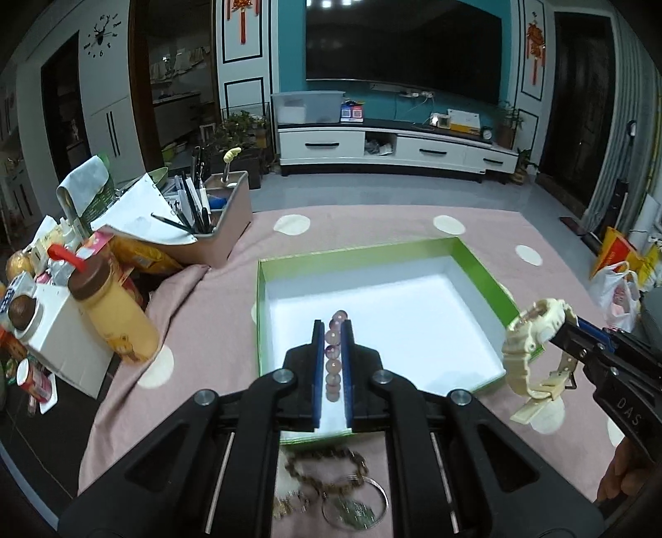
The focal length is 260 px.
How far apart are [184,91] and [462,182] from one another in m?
3.88

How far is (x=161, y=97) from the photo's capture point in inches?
95.82

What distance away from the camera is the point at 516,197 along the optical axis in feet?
5.64

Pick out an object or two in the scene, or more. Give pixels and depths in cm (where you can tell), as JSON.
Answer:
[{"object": "brown bead bracelet", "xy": [327, 472]}, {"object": "yellow bottle", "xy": [112, 315]}, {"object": "pen holder", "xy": [215, 232], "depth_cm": 35.4}, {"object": "green pendant", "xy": [356, 511]}, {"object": "open green box", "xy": [265, 315]}, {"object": "pale pink bead bracelet", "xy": [333, 352]}]

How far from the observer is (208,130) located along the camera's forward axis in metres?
2.93

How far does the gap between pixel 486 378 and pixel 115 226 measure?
0.59 m

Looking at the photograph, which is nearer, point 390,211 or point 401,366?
point 401,366

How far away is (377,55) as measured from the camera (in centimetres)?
140.4

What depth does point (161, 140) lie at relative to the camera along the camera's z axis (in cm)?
220.1

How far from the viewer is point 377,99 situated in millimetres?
1696

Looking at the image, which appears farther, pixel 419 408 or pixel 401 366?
pixel 401 366

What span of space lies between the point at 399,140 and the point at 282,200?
0.94 m

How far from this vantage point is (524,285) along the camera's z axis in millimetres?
352

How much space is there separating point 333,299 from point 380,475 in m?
0.23

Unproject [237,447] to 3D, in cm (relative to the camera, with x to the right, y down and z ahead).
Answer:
(-2.1, 4.2, 4.3)

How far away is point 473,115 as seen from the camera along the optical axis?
1.70 meters

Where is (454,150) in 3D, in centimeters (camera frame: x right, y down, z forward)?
(95.4, -87.0, 166.7)

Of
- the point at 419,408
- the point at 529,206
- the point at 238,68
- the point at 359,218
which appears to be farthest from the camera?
the point at 529,206
